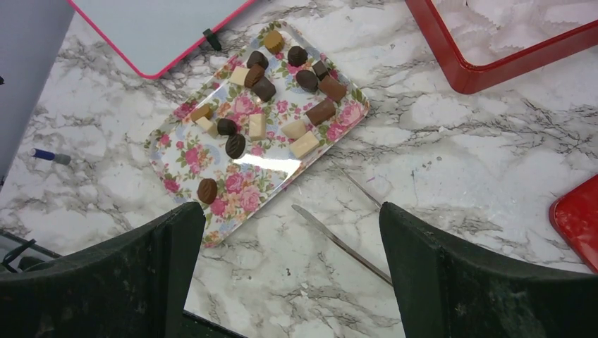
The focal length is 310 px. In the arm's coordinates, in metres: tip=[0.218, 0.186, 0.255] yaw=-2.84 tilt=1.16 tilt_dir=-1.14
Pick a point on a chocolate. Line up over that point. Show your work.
Chocolate: pixel (235, 144)
Going straight down, the gripper lands at: (354, 236)
Error right in the picture ≈ -0.155 m
Error up in the picture ≈ 0.130 m
Picture right, in the arm's axes = (cos(yaw), sin(yaw)) = (cos(-2.84), sin(-2.84)) = (-0.955, -0.297)
Picture up, in the arm's axes = (-sin(yaw), cos(yaw)) = (0.297, -0.955)
Move = error right × picture right + error up × picture up = -0.155 × (-0.955, -0.297) + 0.130 × (0.297, -0.955) = (0.187, -0.078) m
New position = tip + move = (0.218, 0.186) + (0.187, -0.078) = (0.405, 0.108) m
Distance to move = √(0.187² + (-0.078)²) = 0.203 m
Lined up before the move (within 0.02 m)? 0.203 ≥ 0.02, so no
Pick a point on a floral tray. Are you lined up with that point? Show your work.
Floral tray: pixel (190, 158)
Going straight down, the gripper lands at: (354, 236)
Error right in the picture ≈ -0.239 m
Error up in the picture ≈ 0.120 m
Picture right, in the arm's axes = (cos(yaw), sin(yaw)) = (cos(-2.84), sin(-2.84)) = (-0.955, -0.297)
Picture up, in the arm's axes = (-sin(yaw), cos(yaw)) = (0.297, -0.955)
Move = error right × picture right + error up × picture up = -0.239 × (-0.955, -0.297) + 0.120 × (0.297, -0.955) = (0.264, -0.044) m
New position = tip + move = (0.218, 0.186) + (0.264, -0.044) = (0.482, 0.142) m
Distance to move = √(0.264² + (-0.044)²) = 0.268 m
Lined up (within 0.02 m)? 0.268 ≥ 0.02, so no
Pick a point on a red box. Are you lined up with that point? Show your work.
Red box: pixel (470, 77)
Going straight down, the gripper lands at: (354, 236)
Error right in the picture ≈ 0.142 m
Error up in the picture ≈ 0.165 m
Picture right, in the arm's axes = (cos(yaw), sin(yaw)) = (cos(-2.84), sin(-2.84)) = (-0.955, -0.297)
Picture up, in the arm's axes = (-sin(yaw), cos(yaw)) = (0.297, -0.955)
Move = error right × picture right + error up × picture up = 0.142 × (-0.955, -0.297) + 0.165 × (0.297, -0.955) = (-0.087, -0.200) m
New position = tip + move = (0.218, 0.186) + (-0.087, -0.200) = (0.131, -0.014) m
Distance to move = √((-0.087)² + (-0.200)²) = 0.218 m
Lined up (within 0.02 m)? 0.218 ≥ 0.02, so no
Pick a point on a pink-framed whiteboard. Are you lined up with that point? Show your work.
Pink-framed whiteboard: pixel (152, 29)
Going straight down, the gripper lands at: (354, 236)
Error right in the picture ≈ -0.276 m
Error up in the picture ≈ 0.308 m
Picture right, in the arm's axes = (cos(yaw), sin(yaw)) = (cos(-2.84), sin(-2.84)) = (-0.955, -0.297)
Picture up, in the arm's axes = (-sin(yaw), cos(yaw)) = (0.297, -0.955)
Move = error right × picture right + error up × picture up = -0.276 × (-0.955, -0.297) + 0.308 × (0.297, -0.955) = (0.355, -0.212) m
New position = tip + move = (0.218, 0.186) + (0.355, -0.212) = (0.573, -0.026) m
Distance to move = √(0.355² + (-0.212)²) = 0.413 m
Lined up (within 0.02 m)? 0.413 ≥ 0.02, so no
